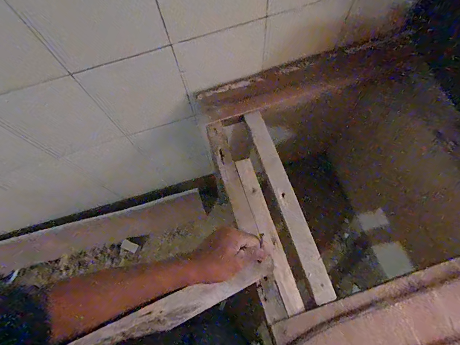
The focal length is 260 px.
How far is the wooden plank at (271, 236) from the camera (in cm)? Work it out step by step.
Opposite edges: (241, 160), (296, 313)
Actual size ≈ 33.4 cm
Apparent size = √((296 − 241)² + (313 − 160)²) = 163 px
Distance = focal length × actual size / apparent size = 260 × 33.4 / 163 = 53.3 cm
